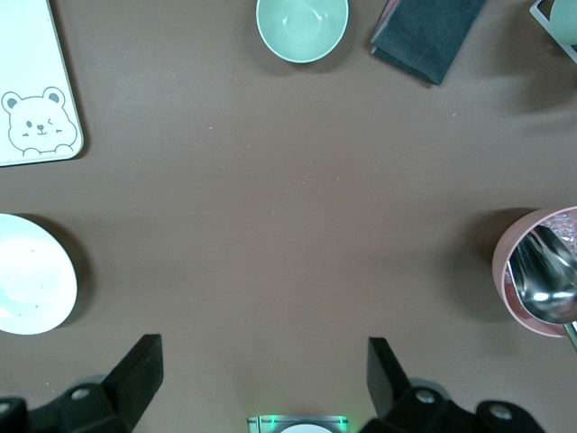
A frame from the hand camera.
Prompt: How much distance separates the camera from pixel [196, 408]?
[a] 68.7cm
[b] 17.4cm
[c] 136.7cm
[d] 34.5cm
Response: a

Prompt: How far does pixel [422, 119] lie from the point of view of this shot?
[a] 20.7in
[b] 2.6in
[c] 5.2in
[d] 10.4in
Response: a

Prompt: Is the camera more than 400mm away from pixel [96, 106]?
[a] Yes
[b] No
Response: a

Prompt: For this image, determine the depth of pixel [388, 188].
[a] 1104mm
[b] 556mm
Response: b

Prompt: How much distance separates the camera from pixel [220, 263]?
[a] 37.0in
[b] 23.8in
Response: b

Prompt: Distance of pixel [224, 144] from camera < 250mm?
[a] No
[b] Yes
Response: a

